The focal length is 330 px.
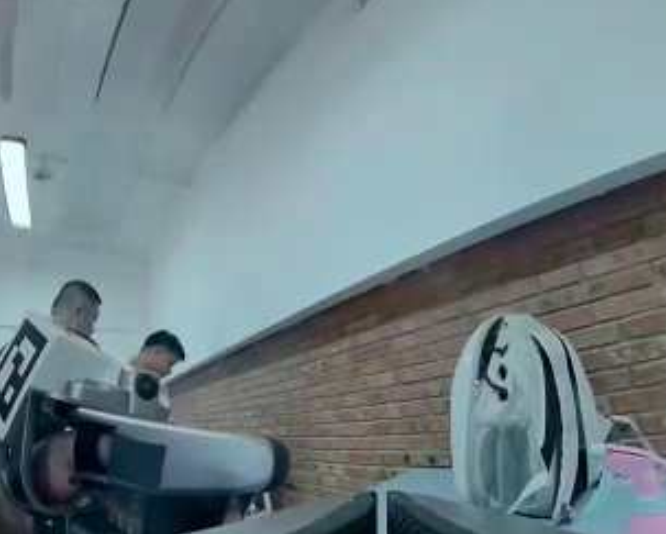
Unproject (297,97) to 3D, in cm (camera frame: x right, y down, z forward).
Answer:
(-19.8, -89.3, 173.5)

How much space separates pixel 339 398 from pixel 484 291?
769 mm

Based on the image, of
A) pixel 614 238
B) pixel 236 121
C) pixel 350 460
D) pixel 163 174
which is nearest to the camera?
pixel 614 238

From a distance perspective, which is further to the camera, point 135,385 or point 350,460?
point 350,460

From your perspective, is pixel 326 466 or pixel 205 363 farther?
pixel 205 363

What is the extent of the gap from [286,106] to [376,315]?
127.1 centimetres

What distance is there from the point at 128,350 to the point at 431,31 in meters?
4.035

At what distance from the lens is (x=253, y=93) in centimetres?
224.6

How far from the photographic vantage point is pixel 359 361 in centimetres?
127.8

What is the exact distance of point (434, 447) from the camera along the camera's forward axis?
3.103 ft

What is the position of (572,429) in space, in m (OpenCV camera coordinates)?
(0.432, 0.282, 0.455)

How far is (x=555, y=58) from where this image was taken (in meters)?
0.738

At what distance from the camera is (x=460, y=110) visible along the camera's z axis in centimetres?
94.8

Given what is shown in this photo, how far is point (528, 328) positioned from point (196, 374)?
2.827 metres

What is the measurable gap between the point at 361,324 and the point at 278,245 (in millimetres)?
591

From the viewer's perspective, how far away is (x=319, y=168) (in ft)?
4.749

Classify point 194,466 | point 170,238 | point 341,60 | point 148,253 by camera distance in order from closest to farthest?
point 194,466 < point 341,60 < point 170,238 < point 148,253

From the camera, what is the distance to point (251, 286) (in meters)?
1.776

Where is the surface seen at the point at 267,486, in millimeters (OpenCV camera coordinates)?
(-34, 99, 132)

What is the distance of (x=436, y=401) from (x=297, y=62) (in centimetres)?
188.8

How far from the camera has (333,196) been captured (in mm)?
1341

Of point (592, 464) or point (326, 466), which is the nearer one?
point (592, 464)

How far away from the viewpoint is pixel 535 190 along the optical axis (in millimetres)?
733
